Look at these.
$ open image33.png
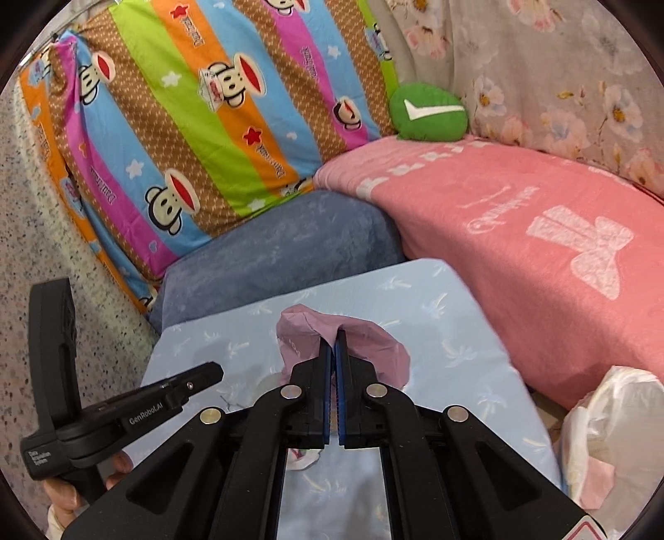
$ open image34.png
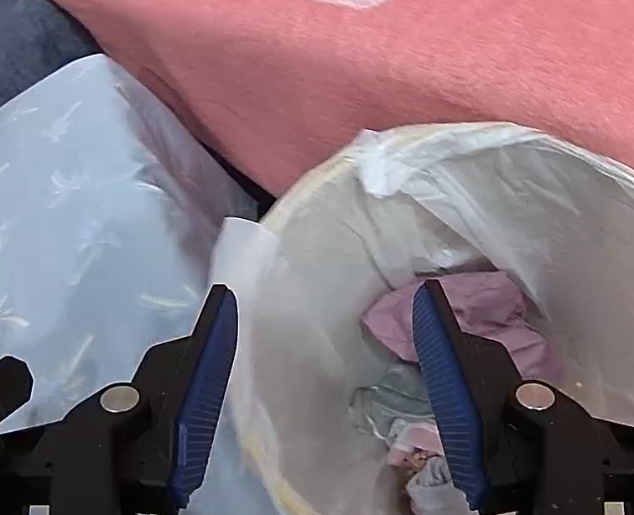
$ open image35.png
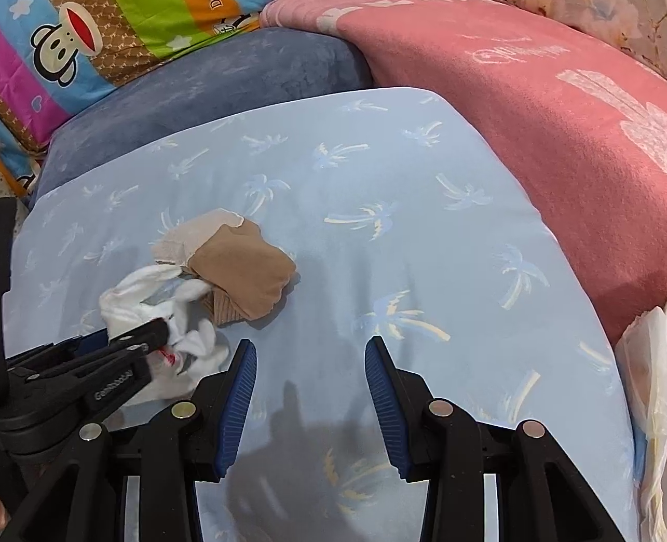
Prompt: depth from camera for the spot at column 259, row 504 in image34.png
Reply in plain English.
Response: It's roughly 22.2 cm from the lens.

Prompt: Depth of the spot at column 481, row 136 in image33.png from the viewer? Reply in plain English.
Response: About 86.9 cm.

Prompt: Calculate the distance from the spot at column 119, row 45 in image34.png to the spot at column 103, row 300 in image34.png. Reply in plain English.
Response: Just about 41.8 cm.

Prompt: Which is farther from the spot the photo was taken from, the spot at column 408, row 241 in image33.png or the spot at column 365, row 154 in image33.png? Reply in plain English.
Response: The spot at column 365, row 154 in image33.png is further.

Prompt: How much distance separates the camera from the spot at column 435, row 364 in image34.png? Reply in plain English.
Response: 10.6 cm or so.

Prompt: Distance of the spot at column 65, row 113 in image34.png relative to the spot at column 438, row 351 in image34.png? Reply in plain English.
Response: The distance is about 46.0 cm.

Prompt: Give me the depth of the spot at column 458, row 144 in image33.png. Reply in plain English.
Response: It's about 82.3 cm away.

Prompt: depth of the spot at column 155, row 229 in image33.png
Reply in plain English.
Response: The depth is 71.9 cm.

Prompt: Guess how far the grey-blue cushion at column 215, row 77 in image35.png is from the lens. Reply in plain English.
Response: I'd estimate 51.4 cm.

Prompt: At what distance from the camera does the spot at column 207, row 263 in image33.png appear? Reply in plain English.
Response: Depth: 74.5 cm.

